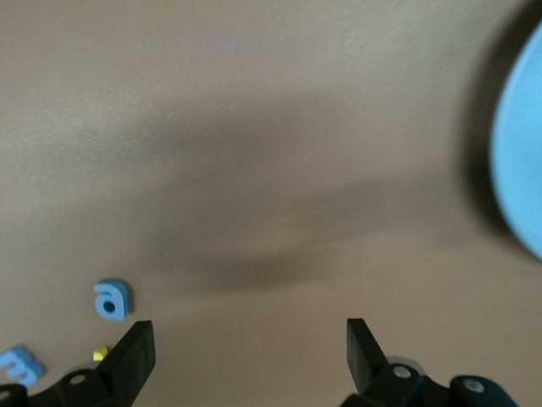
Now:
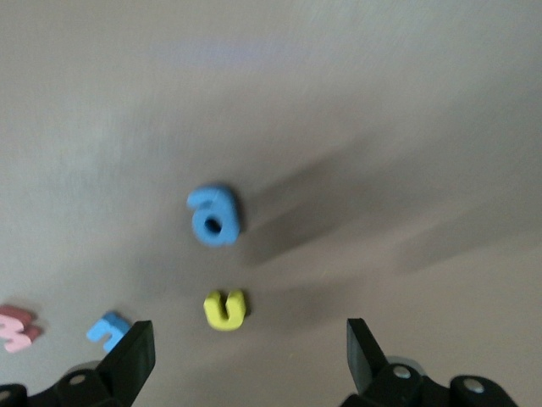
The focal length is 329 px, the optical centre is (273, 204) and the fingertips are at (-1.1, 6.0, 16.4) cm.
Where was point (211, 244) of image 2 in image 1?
[106, 317]
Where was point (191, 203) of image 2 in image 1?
[96, 289]
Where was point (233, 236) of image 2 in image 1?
[122, 316]
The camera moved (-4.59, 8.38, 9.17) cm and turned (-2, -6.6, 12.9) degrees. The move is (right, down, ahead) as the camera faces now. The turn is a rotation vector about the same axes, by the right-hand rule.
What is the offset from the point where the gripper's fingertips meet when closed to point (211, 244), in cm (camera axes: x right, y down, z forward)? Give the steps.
In image 1: (106, 317)
Lens distortion: small
Without the rotation = (106, 317) rotated by (2, 6.6, -12.9) degrees = (179, 328)
Shift in y = 328 − 244 = 84 px
Pixels from centre = 328 − 204 = 124 px
Depth = (focal length × move down − pixels from centre × move ahead) ÷ shift = (329 × 8.38 − 124 × 9.17) ÷ 84 = (2757.02 − 1137.08) ÷ 84 = 1619.94 ÷ 84 = 19.3 cm
Right of the camera = (x − centre x) × depth ÷ focal length = (211 − 273) × 19.3 ÷ 329 = -3.6 cm
Down from the camera = (y − centre y) × depth ÷ focal length = (244 − 204) × 19.3 ÷ 329 = 2.3 cm
Offset = (right, down, depth) − fingertips = (-3.6, 2.3, 19.3) − (-1.1, 6.0, 16.4) = (-2.5, -3.7, 2.9) cm
Between the fingers? no
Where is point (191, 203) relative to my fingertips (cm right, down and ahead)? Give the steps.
In image 1: (96, 289)
Lens distortion: small
Without the rotation = (96, 289) rotated by (2, 6.6, -12.9) degrees = (164, 304)
Shift in y = 304 − 203 = 101 px
Pixels from centre = 304 − 204 = 100 px
Depth = (focal length × move down − pixels from centre × move ahead) ÷ shift = (329 × 8.38 − 100 × 9.17) ÷ 101 = (2757.02 − 917) ÷ 101 = 1840.02 ÷ 101 = 18.2 cm
Right of the camera = (x − centre x) × depth ÷ focal length = (191 − 273) × 18.2 ÷ 329 = -4.5 cm
Down from the camera = (y − centre y) × depth ÷ focal length = (203 − 204) × 18.2 ÷ 329 = -0.1 cm
Offset = (right, down, depth) − fingertips = (-4.5, -0.1, 18.2) − (-1.1, 6.0, 16.4) = (-3.4, -6.1, 1.8) cm
Between the fingers? no
